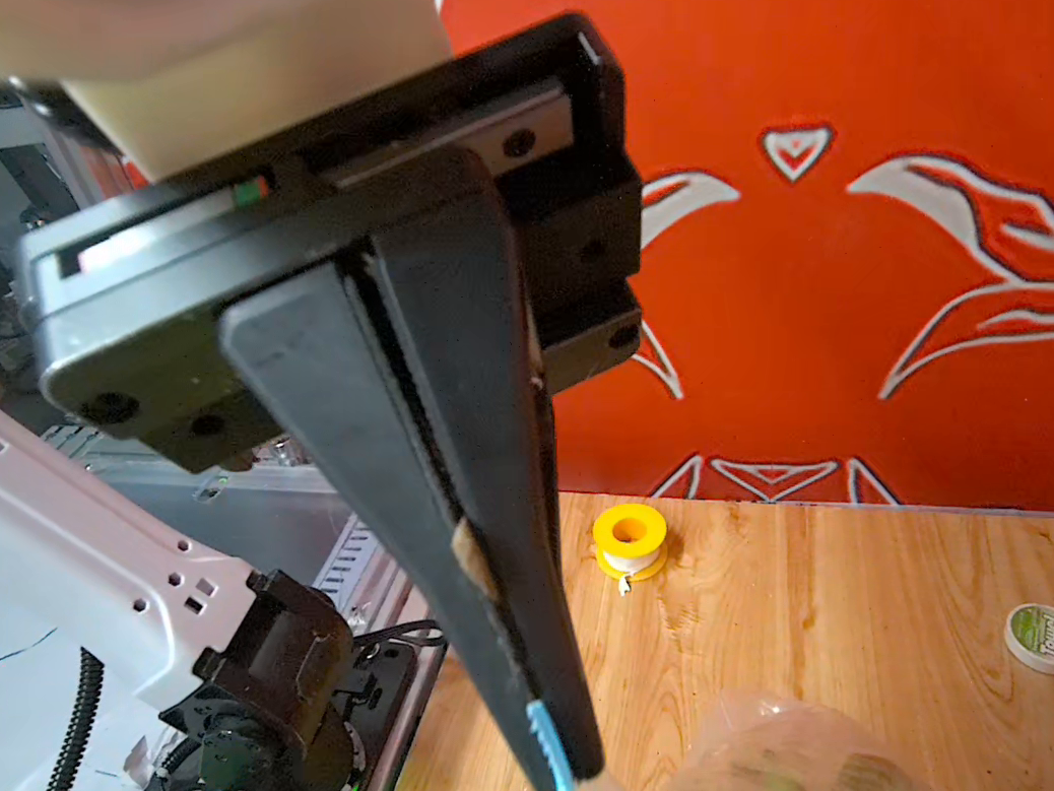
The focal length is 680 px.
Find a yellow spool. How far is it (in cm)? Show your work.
Pixel: (630, 533)
Endpoints: (630, 504), (630, 582)
Size in pixels = 582 - 504 = 78 px
Physical size ~ 6.0 cm
Depth = focal length * physical size / size in pixels = 680 * 6.0 / 78 = 52.3 cm
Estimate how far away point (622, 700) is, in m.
0.464
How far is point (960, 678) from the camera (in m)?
0.445
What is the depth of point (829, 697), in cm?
44.6
